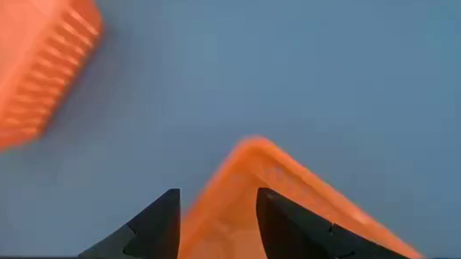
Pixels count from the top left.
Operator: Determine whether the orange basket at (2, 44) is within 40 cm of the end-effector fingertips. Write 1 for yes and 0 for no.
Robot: 1
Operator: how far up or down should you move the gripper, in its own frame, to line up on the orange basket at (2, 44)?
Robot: up by 5.7 cm
